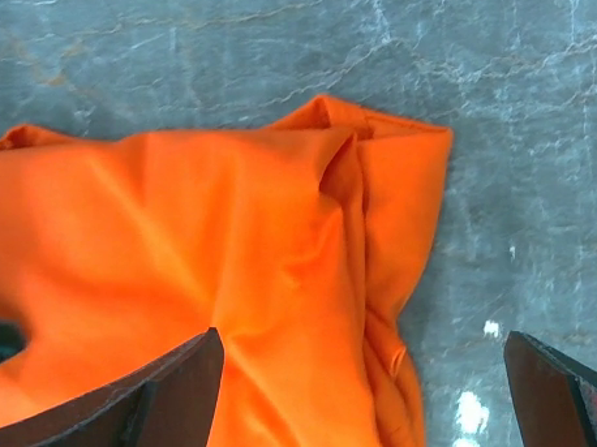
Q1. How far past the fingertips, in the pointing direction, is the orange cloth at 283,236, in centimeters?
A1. 5.5

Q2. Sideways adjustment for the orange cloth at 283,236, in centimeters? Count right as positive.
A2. -3.0

